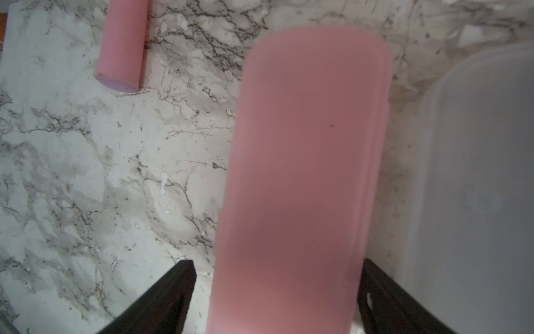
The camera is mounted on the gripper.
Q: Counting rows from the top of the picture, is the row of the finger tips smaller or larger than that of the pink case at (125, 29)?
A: The row number is larger for the finger tips.
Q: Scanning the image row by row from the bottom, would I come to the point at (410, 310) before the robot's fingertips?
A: Yes.
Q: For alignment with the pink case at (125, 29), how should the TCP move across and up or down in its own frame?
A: To line the gripper up with the pink case at (125, 29) in its own frame, it should move 103mm to the left and 110mm up.
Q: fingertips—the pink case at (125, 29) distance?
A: The separation between the fingertips and the pink case at (125, 29) measures 178mm.
